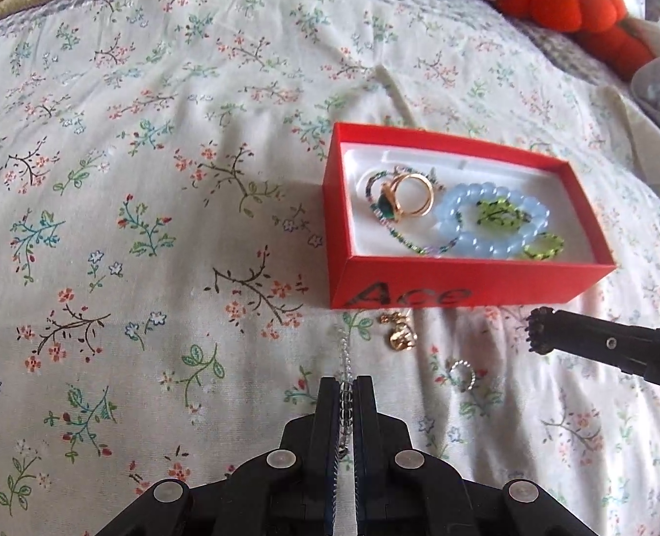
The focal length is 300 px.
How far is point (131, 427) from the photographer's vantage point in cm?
14.4

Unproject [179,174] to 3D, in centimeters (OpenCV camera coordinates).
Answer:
(-10.1, -6.3, 22.2)

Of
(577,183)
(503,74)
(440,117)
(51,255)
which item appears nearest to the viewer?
(51,255)

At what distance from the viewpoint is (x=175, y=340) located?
0.170 metres

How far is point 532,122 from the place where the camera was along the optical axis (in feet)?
1.251

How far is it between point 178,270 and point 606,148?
58.0 cm

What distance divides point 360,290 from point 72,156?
23.4 cm

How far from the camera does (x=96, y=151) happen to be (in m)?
0.218

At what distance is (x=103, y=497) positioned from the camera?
12.2 centimetres

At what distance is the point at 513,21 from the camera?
592 mm

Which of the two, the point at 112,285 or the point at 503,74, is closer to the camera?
the point at 112,285

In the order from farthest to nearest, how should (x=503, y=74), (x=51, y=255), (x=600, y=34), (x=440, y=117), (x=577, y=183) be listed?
(x=600, y=34)
(x=503, y=74)
(x=440, y=117)
(x=577, y=183)
(x=51, y=255)

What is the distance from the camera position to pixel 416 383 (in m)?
0.189

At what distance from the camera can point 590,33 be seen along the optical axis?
21.03 inches

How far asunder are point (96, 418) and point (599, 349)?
0.777 ft

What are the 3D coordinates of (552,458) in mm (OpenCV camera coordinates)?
(132, 112, 163)

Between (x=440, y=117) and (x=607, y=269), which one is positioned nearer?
(x=607, y=269)

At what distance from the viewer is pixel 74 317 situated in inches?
6.38

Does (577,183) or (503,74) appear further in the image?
(503,74)

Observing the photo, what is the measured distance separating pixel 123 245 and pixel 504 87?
459 mm

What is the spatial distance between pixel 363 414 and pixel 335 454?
16mm

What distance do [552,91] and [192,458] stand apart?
57.4cm

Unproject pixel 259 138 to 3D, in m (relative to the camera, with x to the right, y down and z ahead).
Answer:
(-0.052, -0.095, 0.250)
